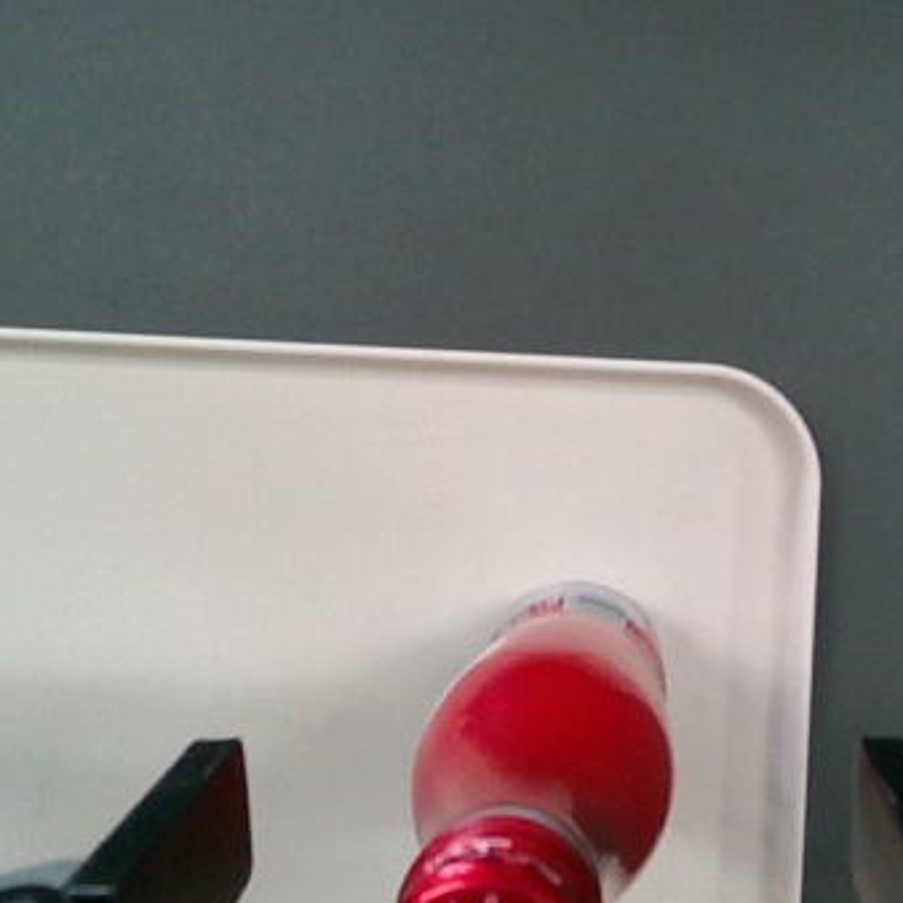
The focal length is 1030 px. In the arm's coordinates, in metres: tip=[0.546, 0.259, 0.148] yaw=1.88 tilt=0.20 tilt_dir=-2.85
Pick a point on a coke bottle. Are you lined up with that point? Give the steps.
Coke bottle: at (540, 818)
Where the gripper would land: (556, 697)
Error right in the image ≈ 0.000 m
Error up in the image ≈ -0.009 m
Image right, in the arm's axes = (cos(yaw), sin(yaw)) = (cos(1.88), sin(1.88)) = (-0.304, 0.953)
Image up, in the arm's axes = (-sin(yaw), cos(yaw)) = (-0.953, -0.304)
Move = error right × image right + error up × image up = 0.000 × (-0.304, 0.953) + (-0.009) × (-0.953, -0.304) = (0.009, 0.003) m
Target = tip + move = (0.546, 0.259) + (0.009, 0.003) = (0.555, 0.262) m
Length of the move = √(0.009² + 0.003²) = 0.009 m
Lined up (within 0.02 m)? 0.009 < 0.02, so yes
